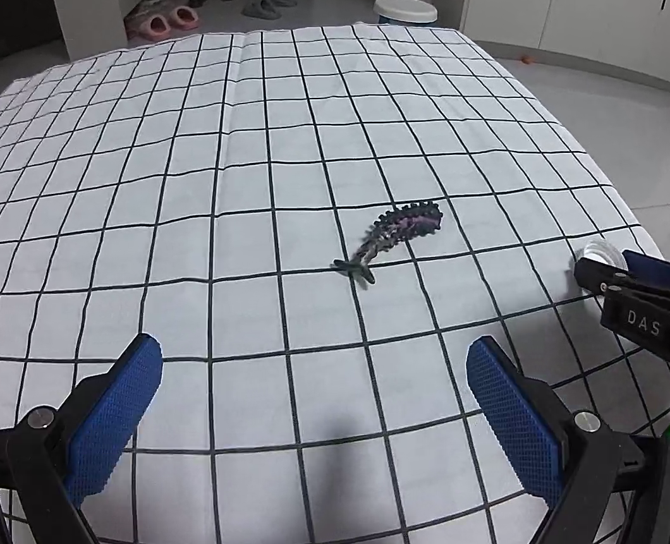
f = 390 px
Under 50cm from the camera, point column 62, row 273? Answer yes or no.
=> Yes.
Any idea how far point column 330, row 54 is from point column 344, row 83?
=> 7.5cm.
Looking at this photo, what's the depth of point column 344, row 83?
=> 34.0cm.
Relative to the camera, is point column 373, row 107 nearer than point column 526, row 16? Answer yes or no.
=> Yes.
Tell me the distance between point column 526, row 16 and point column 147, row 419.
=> 180.9cm.
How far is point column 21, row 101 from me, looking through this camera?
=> 33.3cm.
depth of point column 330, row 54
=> 38.1cm.
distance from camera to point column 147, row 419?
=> 16.0cm.
